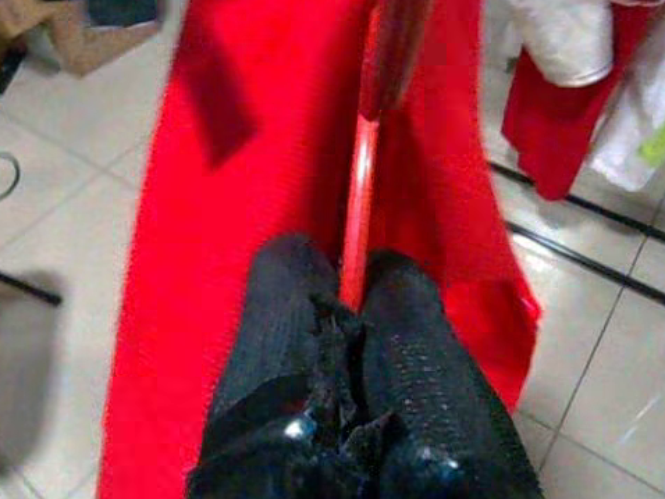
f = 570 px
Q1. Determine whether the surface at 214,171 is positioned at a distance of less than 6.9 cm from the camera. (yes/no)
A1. no

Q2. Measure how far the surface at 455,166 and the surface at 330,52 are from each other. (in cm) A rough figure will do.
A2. about 4 cm

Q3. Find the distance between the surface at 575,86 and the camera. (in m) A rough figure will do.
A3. about 0.77 m

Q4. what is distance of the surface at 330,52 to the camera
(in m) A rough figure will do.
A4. about 0.10 m

